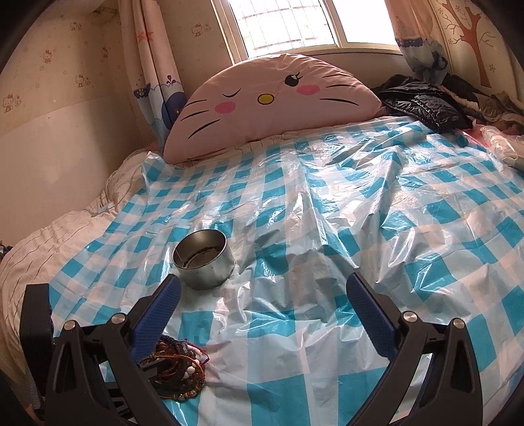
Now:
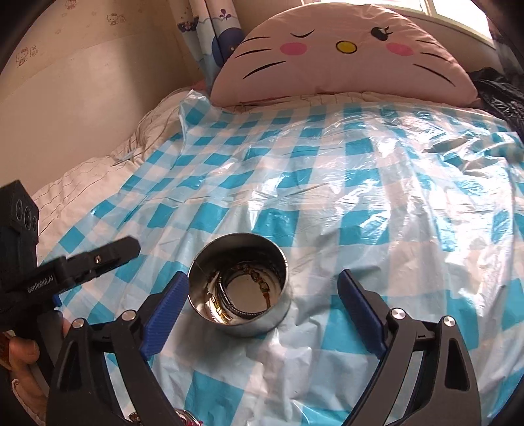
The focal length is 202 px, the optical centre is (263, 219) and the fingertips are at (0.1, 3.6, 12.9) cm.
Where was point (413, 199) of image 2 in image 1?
[301, 193]
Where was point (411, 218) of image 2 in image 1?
[299, 203]
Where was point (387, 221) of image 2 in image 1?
[285, 209]
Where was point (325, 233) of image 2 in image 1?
[248, 224]
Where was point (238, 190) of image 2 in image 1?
[195, 217]
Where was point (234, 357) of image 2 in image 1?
[206, 298]
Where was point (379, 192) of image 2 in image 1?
[283, 197]
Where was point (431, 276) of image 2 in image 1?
[310, 224]
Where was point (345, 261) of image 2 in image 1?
[259, 233]
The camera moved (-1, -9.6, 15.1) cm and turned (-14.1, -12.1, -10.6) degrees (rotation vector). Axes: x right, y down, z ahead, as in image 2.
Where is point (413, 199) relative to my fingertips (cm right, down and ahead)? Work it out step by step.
Same point in image 1: (301, 193)
Lens distortion: too large to triangulate
Estimated depth: about 19.1 cm
Right of the camera: about 18.0 cm
Down from the camera: about -2.5 cm
Offset = (right, down, depth) - fingertips = (18.0, -2.5, 19.1) - (0.1, 3.6, 12.9) = (17.9, -6.1, 6.2) cm
Is that point where the fingertips would close? no
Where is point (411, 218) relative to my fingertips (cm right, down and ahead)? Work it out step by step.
Same point in image 1: (299, 203)
Lens distortion: large, but it mostly cancels out here
Without the rotation = (299, 203) rotated by (14.1, 12.1, 10.6) degrees = (356, 160)
Disparity in y = 160 - 218 = -58 px
Pixels from centre = 160 - 219 = -59 px
Depth = (focal length * move down - pixels from centre * move ahead) / disparity = (202 * (-9.6) - (-59) * 15.1) / (-58) = (-1939.2 - (-890.9)) / (-58) = -1048.3 / (-58) = 18.1 cm
Right of the camera: about 16.6 cm
Down from the camera: about -0.2 cm
Offset = (right, down, depth) - fingertips = (16.6, -0.2, 18.1) - (0.1, 3.6, 12.9) = (16.5, -3.8, 5.2) cm
Is that point where the fingertips would close? no
